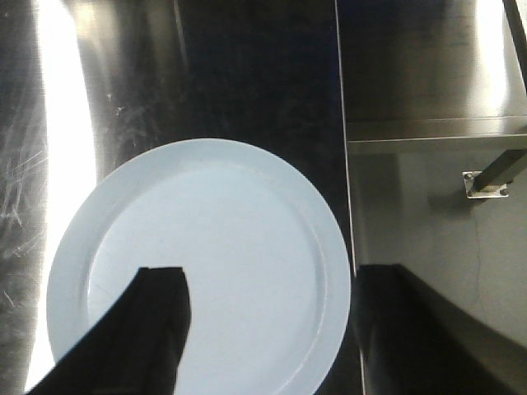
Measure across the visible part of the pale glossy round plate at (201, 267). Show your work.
Physical size ≈ 18.5 cm
Edge pixels: (53, 267), (348, 267)
Apparent size = 348 - 53 = 295 px
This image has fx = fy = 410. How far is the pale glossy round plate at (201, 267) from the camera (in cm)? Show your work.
Depth = focal length · physical size / apparent size = 410 · 18.5 / 295 = 25.7 cm
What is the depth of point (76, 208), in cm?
29.1
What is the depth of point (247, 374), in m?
0.240
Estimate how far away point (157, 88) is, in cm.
32.5
